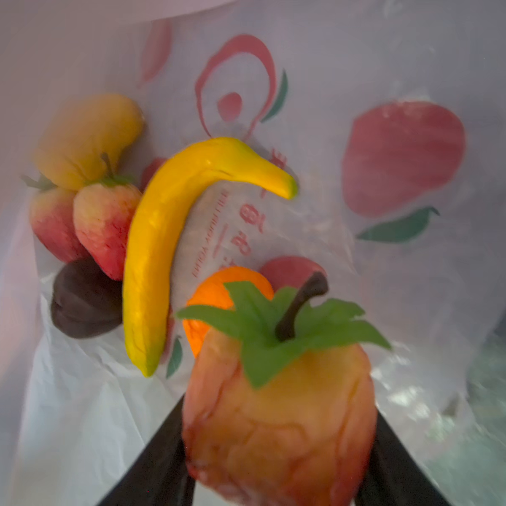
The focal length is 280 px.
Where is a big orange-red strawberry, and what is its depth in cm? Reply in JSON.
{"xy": [282, 442], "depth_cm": 5.9}
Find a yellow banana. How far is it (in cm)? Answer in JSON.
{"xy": [160, 244], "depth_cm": 20.2}
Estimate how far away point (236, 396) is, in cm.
6.4
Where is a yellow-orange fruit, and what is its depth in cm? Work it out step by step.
Position in the image: (86, 136)
Edge pixels: (56, 186), (118, 94)
Apparent size = √((118 - 56)² + (186 - 94)²) = 111 px
Physical size ≈ 8.0 cm
Depth = focal length × physical size / apparent size = 280 × 8.0 / 111 = 20.2 cm
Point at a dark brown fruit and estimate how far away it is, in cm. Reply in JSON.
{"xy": [82, 302], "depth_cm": 21.4}
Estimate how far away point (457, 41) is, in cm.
12.7
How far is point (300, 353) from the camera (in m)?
0.067
